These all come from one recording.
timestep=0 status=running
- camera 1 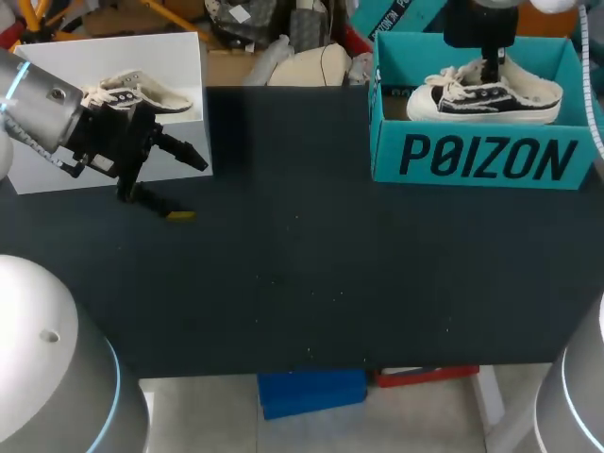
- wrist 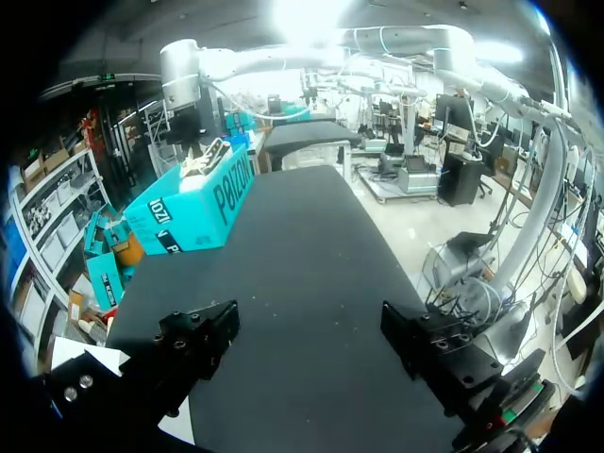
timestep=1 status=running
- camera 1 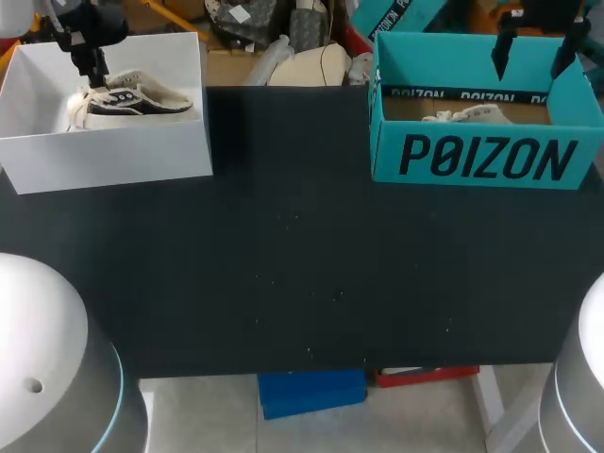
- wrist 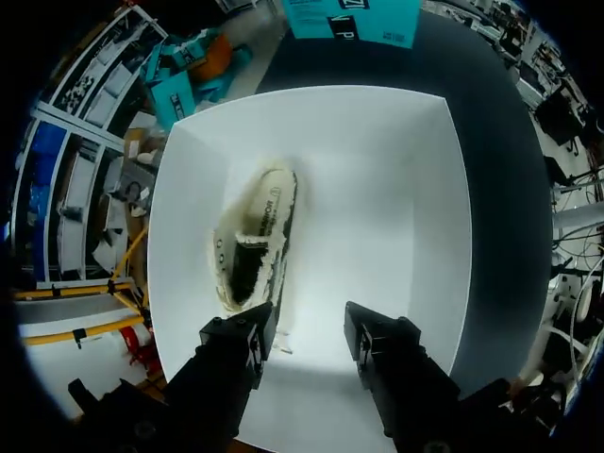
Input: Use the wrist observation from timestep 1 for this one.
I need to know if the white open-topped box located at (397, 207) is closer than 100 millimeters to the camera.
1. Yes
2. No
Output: 2
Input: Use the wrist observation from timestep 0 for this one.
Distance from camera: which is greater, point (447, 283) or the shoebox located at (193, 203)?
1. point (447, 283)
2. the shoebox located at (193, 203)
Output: 1
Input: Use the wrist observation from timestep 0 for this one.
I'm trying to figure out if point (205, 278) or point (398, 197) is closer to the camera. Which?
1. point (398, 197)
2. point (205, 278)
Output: 2
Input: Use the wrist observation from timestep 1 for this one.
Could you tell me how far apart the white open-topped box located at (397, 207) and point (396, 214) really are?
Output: 10 millimeters
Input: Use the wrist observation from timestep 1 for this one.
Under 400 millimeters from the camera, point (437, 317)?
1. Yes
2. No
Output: 1
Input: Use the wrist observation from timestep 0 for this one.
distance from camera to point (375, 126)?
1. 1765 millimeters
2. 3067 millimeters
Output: 2
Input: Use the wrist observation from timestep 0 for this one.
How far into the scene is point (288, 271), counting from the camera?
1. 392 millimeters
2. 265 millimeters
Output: 1
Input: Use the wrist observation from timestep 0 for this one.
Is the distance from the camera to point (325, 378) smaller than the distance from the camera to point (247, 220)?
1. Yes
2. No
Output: 1
